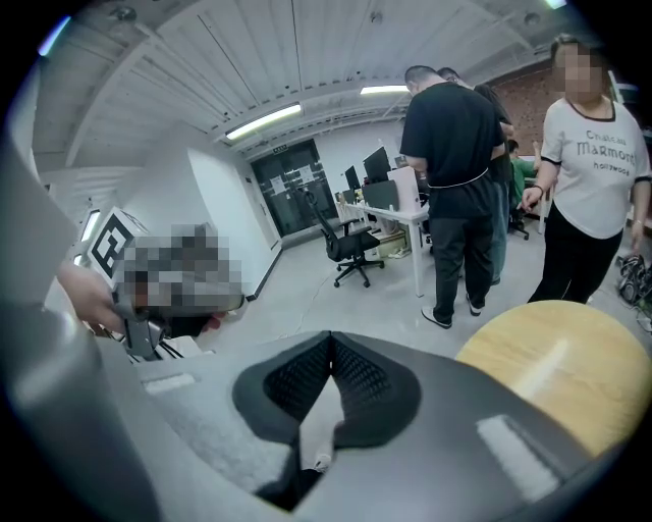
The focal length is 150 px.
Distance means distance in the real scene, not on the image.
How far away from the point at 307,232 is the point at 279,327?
3008 millimetres

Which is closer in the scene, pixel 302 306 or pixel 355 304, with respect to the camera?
pixel 355 304

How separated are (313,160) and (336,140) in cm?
81.7

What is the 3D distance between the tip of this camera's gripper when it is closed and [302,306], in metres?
1.65

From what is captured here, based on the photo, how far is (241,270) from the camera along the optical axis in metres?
2.14

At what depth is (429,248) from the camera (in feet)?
5.65

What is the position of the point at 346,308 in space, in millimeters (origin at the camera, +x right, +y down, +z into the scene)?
(163, 492, 1415)

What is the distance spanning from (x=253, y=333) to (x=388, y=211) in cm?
182.1

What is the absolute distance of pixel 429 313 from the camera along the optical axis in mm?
1003

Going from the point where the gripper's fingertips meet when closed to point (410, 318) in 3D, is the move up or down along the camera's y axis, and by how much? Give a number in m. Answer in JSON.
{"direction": "down", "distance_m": 0.434}

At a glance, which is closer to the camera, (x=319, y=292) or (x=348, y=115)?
(x=319, y=292)

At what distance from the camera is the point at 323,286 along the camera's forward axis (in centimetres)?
182.4

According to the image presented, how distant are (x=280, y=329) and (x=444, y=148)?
5.890 ft

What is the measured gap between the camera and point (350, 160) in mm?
3696

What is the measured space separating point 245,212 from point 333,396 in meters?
3.25

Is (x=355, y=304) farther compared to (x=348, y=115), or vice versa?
(x=348, y=115)

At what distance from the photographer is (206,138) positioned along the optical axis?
1964 mm

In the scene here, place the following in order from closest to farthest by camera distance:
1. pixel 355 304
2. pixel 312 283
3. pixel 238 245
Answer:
pixel 355 304
pixel 312 283
pixel 238 245

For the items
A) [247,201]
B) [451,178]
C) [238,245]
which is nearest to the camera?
[451,178]

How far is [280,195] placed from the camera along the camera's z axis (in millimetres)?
3971

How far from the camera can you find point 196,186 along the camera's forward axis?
63.24 inches

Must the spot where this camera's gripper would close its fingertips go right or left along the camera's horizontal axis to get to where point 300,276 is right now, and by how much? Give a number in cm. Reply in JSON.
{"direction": "left", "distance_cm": 42.8}

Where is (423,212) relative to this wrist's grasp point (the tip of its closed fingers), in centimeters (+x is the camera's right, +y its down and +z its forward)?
(61.5, -33.9, 78.8)

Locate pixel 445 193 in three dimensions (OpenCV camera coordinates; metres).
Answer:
(0.525, -0.287, 0.574)

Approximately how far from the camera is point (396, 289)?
1396 mm

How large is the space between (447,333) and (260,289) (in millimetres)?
2402

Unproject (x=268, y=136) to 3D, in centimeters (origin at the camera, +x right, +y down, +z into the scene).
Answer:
(-145.0, -285.2, 297.0)
